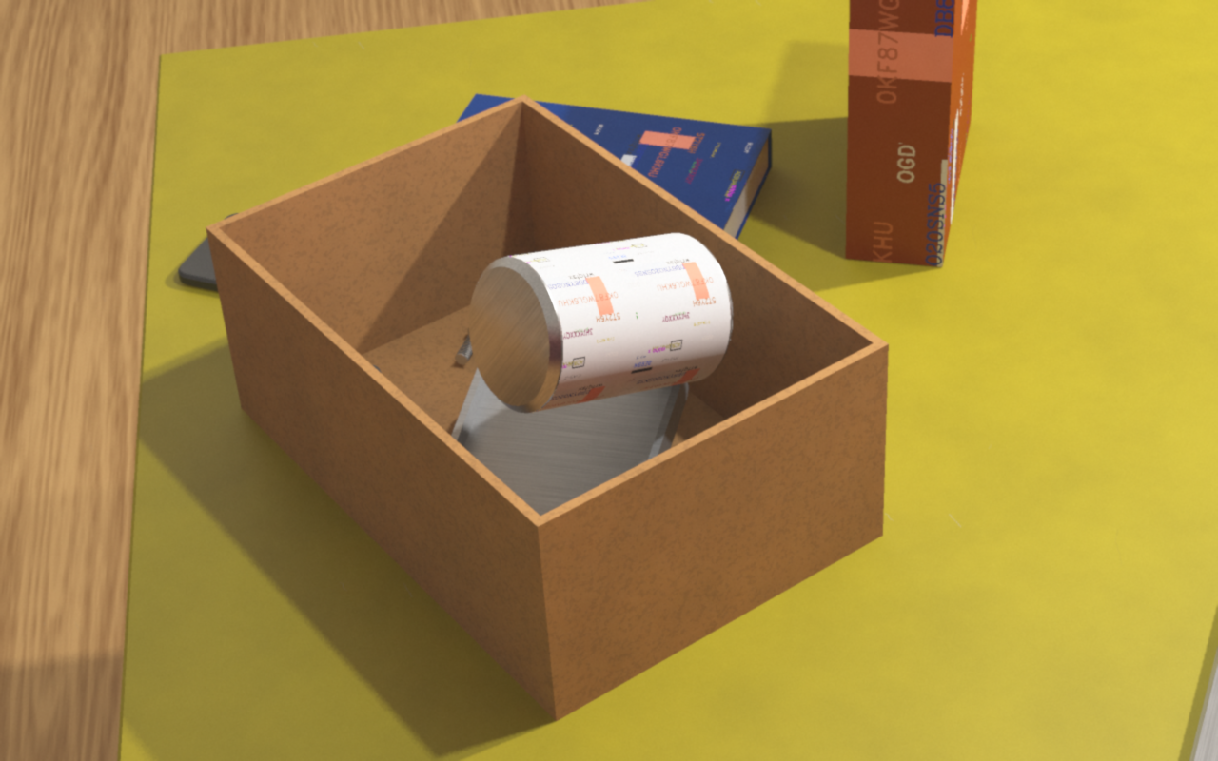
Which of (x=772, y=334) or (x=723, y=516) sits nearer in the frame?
(x=723, y=516)

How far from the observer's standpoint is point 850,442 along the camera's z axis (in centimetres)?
106.5

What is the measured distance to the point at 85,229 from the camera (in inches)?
105.82

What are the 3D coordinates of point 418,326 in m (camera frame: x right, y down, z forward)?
(-0.108, -0.031, 1.271)

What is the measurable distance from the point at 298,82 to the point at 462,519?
565 millimetres

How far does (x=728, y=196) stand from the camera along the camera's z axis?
1318mm

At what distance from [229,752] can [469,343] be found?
30.4cm

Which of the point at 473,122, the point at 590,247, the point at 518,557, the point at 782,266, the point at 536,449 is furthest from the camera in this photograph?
the point at 782,266

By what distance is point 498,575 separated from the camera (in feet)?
3.338

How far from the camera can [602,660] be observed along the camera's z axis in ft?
3.381

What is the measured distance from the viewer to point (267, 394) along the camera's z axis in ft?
3.874

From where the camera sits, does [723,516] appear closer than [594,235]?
Yes

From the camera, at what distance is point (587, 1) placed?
10.071ft

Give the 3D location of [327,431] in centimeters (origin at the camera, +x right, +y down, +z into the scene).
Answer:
(-14.1, 2.6, 112.7)

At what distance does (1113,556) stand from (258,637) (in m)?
0.419

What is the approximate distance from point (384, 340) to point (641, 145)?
0.218 metres

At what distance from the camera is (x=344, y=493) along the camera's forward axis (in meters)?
1.144
